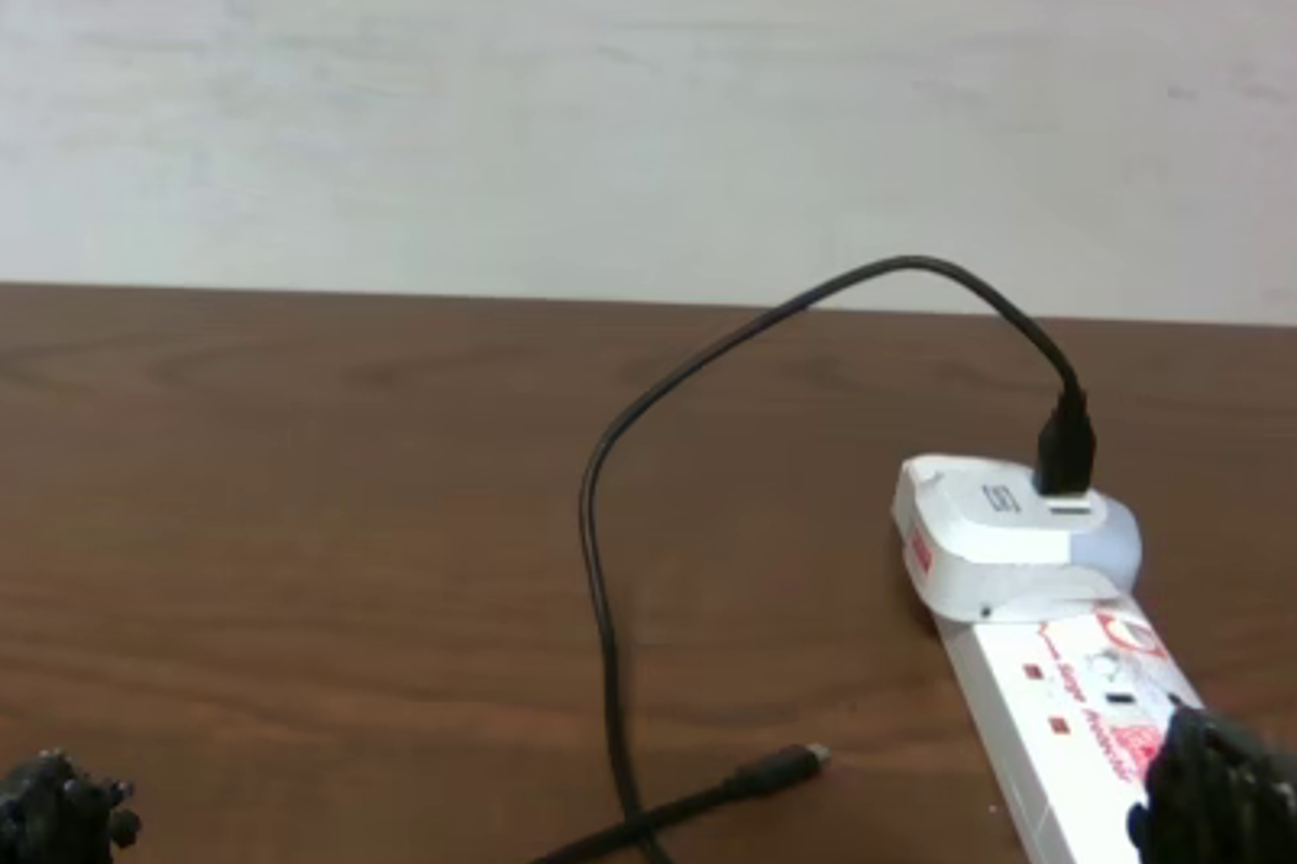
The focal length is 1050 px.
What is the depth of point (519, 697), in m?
0.335
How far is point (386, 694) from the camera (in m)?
0.336
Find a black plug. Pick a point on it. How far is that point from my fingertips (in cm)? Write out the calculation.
Where the fingertips would meet: at (586, 836), depth ≈ 9.5 cm
Black plug: at (1068, 428), depth ≈ 33.4 cm
Forward = object depth − fingertip depth = 33.4 − 9.5 = 23.9 cm
Right of the fingertips ≈ 15.3 cm
Down from the fingertips ≈ -4.2 cm
Distance = √(forward² + right² + down²) = √(23.9² + 15.3² + (-4.2)²) = 28.7 cm
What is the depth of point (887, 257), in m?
0.599
